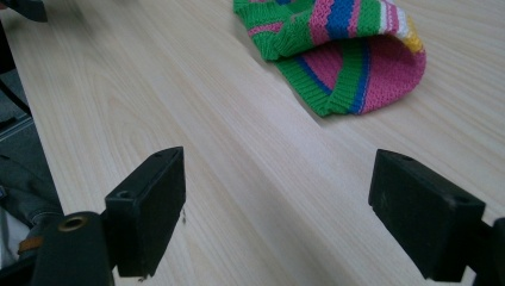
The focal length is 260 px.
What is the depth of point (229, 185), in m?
0.182
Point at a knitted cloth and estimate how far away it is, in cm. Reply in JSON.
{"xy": [342, 44], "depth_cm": 22.3}
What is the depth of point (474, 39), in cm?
21.1
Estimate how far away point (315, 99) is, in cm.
19.8
